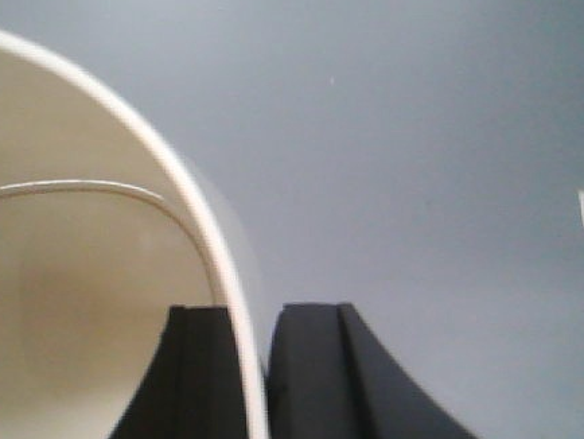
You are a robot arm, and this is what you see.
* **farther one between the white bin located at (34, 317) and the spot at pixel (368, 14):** the spot at pixel (368, 14)
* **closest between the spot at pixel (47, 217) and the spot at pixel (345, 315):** the spot at pixel (345, 315)
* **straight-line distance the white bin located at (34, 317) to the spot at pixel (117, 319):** 22 mm
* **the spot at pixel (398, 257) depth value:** 1109 mm
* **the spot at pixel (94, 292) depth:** 182 mm
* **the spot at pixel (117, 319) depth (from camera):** 183 mm
